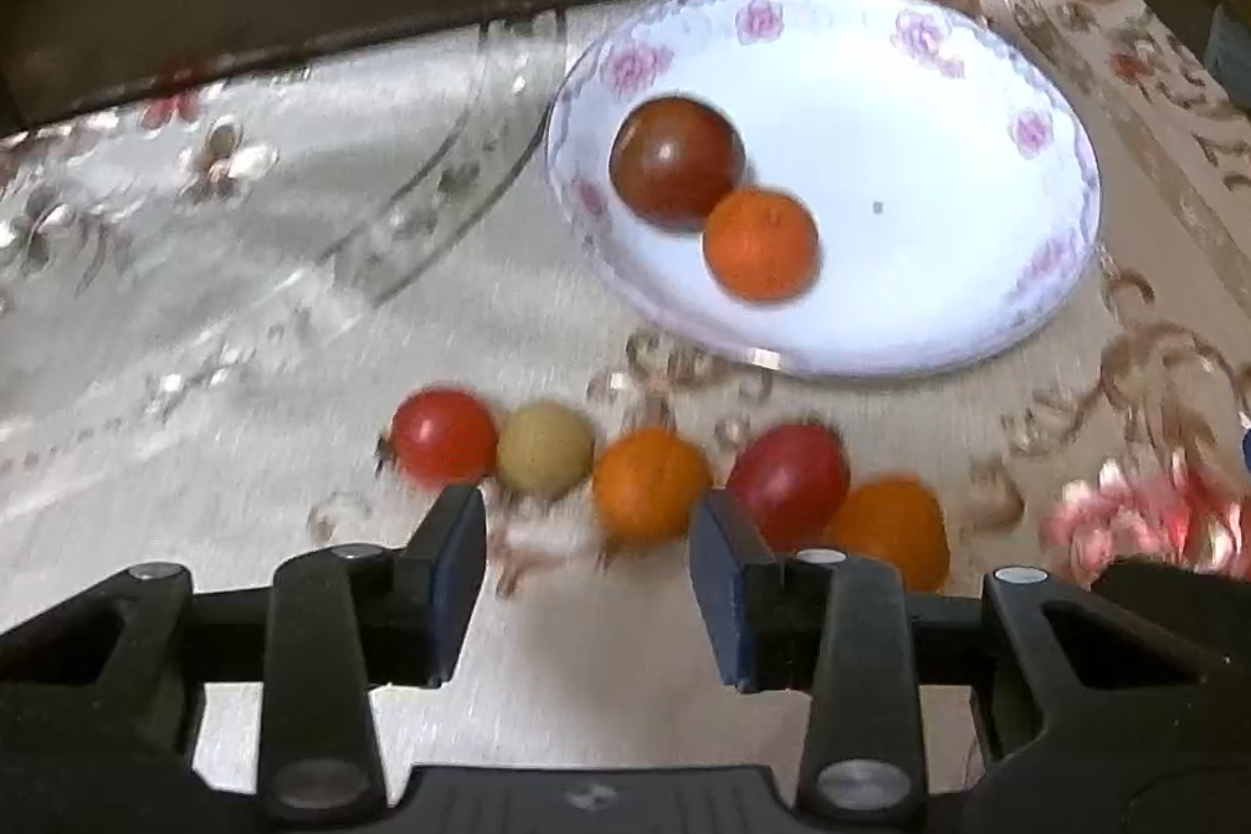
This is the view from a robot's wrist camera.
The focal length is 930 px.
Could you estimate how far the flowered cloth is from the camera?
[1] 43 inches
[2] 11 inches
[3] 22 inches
2
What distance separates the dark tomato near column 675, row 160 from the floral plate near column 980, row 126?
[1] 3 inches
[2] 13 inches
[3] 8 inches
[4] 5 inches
4
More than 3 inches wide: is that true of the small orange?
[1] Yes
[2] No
2
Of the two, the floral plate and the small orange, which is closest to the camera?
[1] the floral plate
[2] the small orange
2
